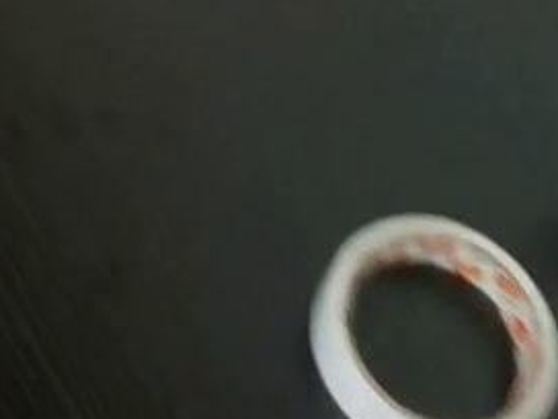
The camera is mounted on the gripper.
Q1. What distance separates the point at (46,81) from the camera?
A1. 0.45 metres

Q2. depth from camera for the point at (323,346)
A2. 0.42 metres

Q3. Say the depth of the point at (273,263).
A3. 0.44 metres

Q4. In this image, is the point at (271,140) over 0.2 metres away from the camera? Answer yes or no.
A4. yes

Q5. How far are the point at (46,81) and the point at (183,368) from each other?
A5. 0.12 metres

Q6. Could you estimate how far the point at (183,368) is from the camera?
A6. 0.42 metres

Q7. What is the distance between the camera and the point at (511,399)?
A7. 0.45 metres

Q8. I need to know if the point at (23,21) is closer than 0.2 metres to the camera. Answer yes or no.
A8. no

